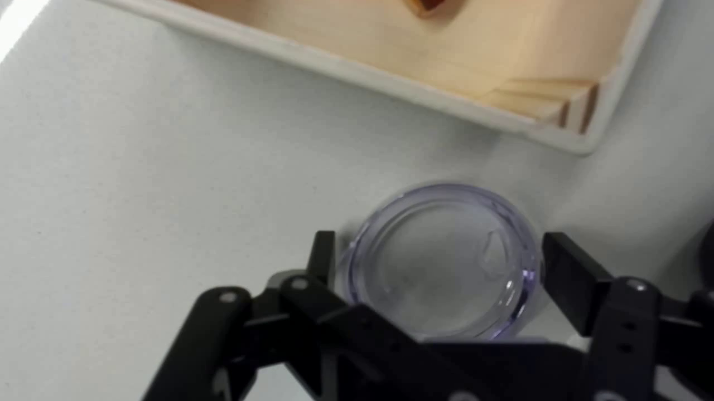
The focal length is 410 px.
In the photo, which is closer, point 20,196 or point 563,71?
point 563,71

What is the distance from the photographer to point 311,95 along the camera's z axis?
15.3 cm

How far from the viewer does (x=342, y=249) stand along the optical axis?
0.559 feet

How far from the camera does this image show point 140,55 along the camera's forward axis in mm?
148

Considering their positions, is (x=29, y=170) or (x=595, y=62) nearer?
(x=595, y=62)

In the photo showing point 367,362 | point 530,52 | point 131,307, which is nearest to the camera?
point 367,362

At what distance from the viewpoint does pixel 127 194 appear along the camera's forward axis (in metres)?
0.162

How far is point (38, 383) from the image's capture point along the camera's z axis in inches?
7.27

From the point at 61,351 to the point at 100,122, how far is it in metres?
0.105

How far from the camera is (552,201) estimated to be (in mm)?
167

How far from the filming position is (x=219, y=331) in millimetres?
96

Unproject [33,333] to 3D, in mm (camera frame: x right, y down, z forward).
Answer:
(-141, 57, 178)

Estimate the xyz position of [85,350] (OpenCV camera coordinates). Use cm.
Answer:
(-12.1, 6.5, 18.1)

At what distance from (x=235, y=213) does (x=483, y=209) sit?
101mm

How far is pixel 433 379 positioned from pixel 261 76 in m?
0.120

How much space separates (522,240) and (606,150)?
0.048 metres

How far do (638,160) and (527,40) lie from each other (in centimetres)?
6.7

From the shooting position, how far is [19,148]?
6.14 inches

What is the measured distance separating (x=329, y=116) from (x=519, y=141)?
0.243 ft

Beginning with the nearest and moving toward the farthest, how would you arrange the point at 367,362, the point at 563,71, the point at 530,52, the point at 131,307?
the point at 367,362 < the point at 563,71 < the point at 530,52 < the point at 131,307

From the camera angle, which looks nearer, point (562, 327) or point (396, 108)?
point (396, 108)

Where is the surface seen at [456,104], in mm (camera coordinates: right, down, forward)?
(23, -23, 96)

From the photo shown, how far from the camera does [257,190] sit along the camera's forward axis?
0.162 m
